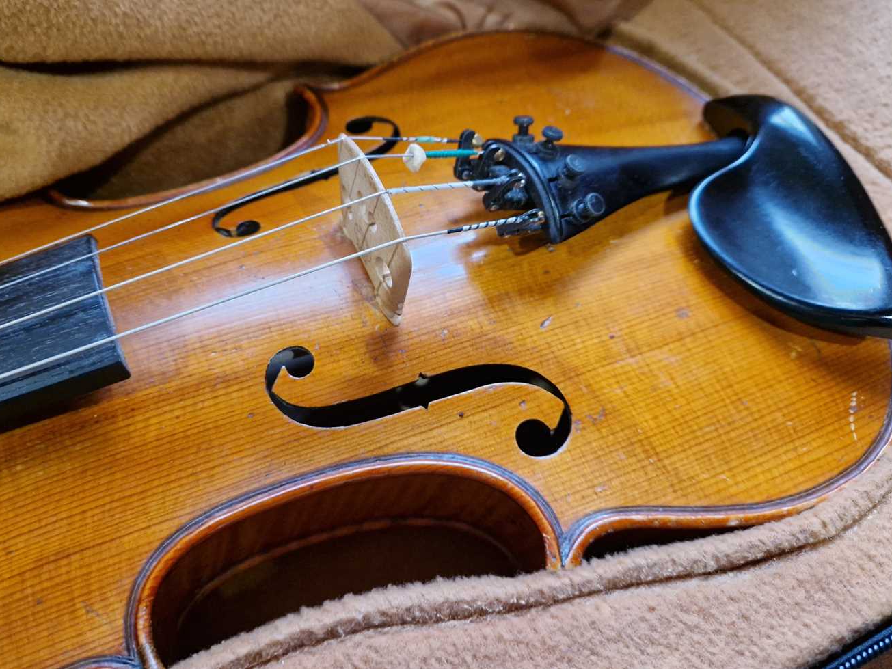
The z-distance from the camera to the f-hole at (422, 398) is 0.17 m.
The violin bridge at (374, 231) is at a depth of 0.17 m.
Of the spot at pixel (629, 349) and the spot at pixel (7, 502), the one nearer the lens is the spot at pixel (7, 502).
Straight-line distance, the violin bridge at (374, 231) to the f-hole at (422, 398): 0.04 m.
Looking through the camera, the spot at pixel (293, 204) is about 0.20 m away.
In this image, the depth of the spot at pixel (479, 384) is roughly 0.18 m.
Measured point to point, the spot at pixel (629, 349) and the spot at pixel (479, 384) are 0.03 m apart.
